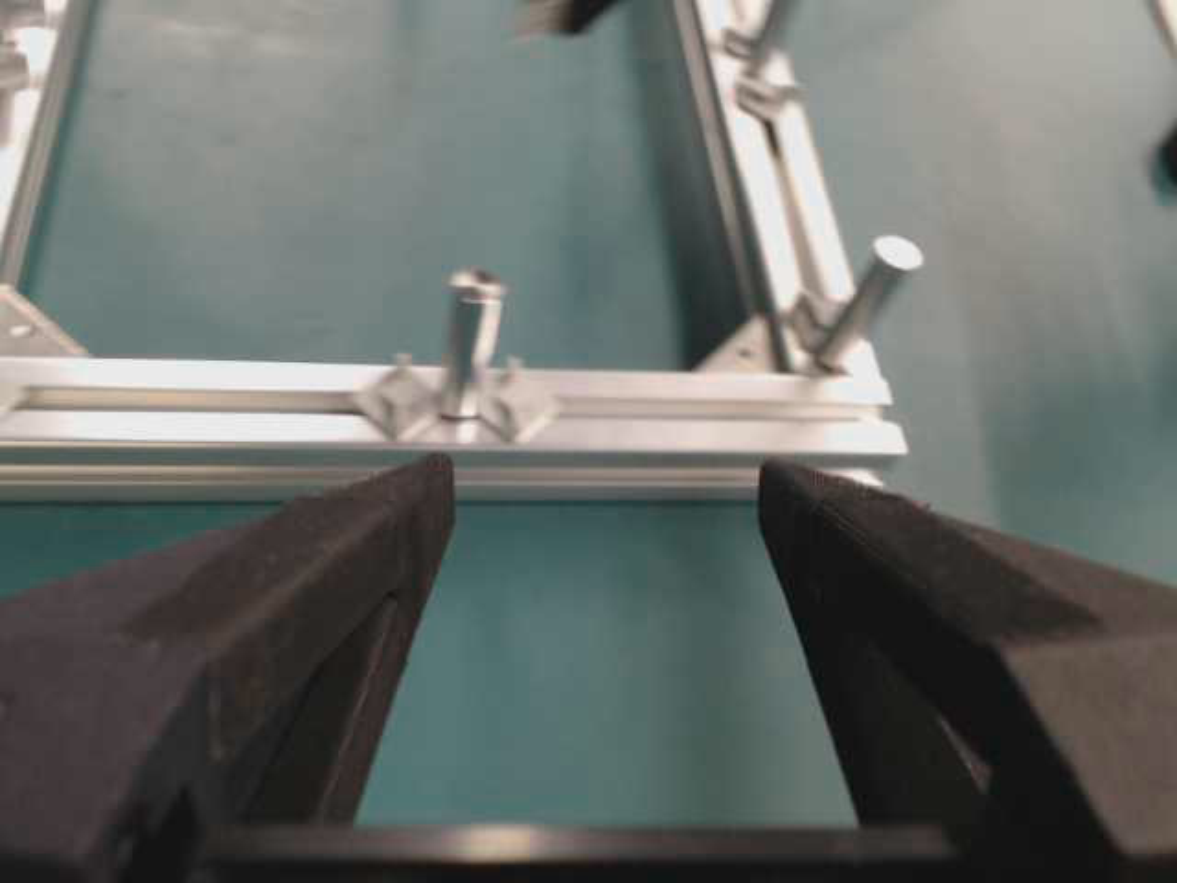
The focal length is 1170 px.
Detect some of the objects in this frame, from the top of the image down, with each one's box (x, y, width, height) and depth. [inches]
aluminum frame: [0, 0, 907, 500]; 12.8 in
black plastic part: [1159, 125, 18, 61]; 21.6 in
metal rod: [815, 235, 108, 135]; 13.7 in
metal rod: [440, 269, 66, 150]; 12.3 in

